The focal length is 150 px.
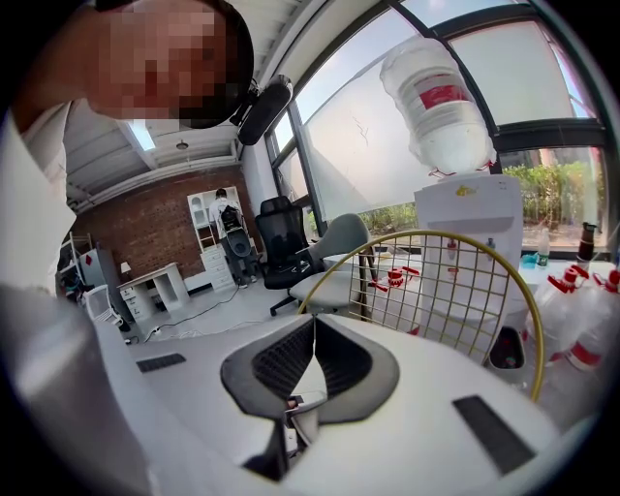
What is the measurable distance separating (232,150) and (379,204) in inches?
122.08

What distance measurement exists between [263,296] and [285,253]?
743 millimetres

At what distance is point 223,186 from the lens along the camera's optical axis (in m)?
2.84

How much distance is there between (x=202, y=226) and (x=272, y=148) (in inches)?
77.24

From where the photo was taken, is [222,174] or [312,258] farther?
[222,174]

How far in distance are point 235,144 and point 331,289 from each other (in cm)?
348.5

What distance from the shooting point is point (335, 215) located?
1649 mm

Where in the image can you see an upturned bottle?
(437,97)

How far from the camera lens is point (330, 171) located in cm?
148.6

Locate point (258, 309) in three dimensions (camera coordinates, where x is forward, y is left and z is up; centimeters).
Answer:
(149.0, 61.1, -71.5)

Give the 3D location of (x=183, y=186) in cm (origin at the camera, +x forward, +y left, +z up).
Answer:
(237.0, 273.8, 123.7)

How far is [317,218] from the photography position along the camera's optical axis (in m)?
1.78

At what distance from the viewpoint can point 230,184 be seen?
291.5 centimetres

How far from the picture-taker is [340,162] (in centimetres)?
133.8

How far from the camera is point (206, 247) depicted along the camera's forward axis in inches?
101.72

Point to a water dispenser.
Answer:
(460, 208)

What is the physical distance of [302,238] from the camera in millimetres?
1517

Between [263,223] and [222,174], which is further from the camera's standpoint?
[222,174]

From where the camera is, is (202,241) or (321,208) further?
(202,241)
